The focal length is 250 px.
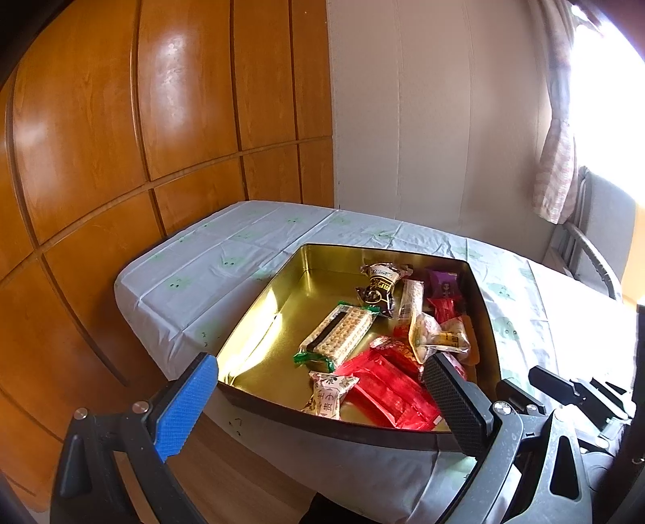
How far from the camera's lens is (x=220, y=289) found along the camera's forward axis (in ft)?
1.30

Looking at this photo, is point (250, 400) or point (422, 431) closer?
point (422, 431)

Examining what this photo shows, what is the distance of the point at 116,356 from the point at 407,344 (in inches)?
32.10

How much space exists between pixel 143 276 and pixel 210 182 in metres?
0.45

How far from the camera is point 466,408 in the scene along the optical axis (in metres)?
0.06

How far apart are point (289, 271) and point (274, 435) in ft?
0.76

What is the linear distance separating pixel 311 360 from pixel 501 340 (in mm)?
258

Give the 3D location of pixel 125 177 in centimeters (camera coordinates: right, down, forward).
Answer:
(-52.5, -28.1, 47.0)

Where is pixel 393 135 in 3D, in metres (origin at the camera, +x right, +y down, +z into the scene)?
(0.408, -0.814, 1.169)

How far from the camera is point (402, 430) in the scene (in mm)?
151

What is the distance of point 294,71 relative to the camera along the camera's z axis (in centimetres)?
85.3

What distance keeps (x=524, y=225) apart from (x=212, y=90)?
158.9cm

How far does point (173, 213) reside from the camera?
65.6 cm

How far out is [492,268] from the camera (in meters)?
0.40

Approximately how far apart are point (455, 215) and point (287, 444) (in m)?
1.42

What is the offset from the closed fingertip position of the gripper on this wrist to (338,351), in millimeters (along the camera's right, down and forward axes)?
(19, 37, 118)

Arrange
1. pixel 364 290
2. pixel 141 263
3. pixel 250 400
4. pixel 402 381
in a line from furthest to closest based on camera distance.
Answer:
pixel 141 263
pixel 364 290
pixel 402 381
pixel 250 400

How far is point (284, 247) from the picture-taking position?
1.646 feet

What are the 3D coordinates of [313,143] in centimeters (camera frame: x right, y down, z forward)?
(-4.0, -74.4, 118.8)

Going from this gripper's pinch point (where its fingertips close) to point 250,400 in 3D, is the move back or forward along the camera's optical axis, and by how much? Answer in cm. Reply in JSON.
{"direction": "forward", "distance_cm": 6.7}

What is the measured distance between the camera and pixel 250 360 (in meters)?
0.28

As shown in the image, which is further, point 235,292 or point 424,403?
point 235,292

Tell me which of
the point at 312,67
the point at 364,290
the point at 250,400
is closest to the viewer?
the point at 250,400

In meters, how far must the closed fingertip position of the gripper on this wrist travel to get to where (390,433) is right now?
0.10

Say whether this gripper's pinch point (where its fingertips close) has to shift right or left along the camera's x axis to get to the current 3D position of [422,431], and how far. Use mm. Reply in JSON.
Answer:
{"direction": "right", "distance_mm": 75}

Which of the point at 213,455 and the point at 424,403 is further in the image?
the point at 213,455

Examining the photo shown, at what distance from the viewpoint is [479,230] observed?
3.922ft
